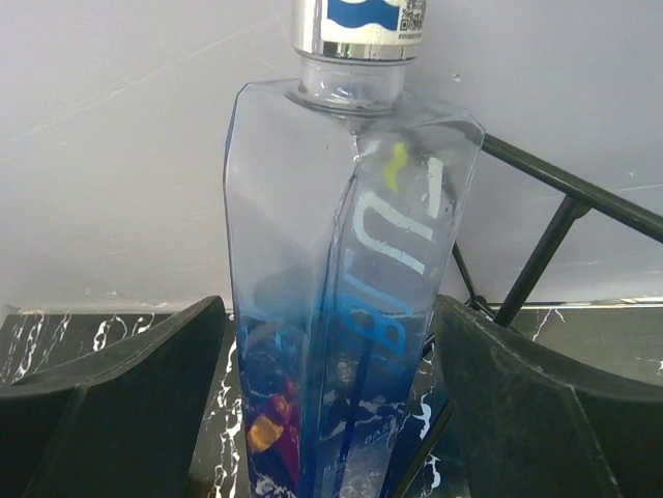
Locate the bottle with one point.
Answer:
[342, 311]

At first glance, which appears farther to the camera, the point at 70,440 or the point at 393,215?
the point at 393,215

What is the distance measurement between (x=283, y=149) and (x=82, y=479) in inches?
3.17

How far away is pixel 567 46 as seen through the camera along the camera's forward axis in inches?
5.13

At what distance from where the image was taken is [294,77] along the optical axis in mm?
155

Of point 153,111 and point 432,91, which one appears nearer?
point 432,91

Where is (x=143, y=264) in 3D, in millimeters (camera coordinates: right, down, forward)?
(-173, 10, 370)

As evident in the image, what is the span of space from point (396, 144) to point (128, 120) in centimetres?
15.4

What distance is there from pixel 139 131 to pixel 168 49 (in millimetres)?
60

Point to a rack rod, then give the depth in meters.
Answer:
(557, 223), 0.108 meters

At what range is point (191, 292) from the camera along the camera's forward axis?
0.415m

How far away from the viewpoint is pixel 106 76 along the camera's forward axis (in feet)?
0.558

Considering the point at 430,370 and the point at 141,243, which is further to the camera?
the point at 141,243

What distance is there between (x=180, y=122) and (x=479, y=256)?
188mm

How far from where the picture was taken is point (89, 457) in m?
0.068

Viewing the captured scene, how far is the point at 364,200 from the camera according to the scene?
3.77 inches

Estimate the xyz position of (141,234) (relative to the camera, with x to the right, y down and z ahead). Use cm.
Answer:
(-14.7, -1.4, 31.2)

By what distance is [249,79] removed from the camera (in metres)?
0.160

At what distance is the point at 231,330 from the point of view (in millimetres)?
404
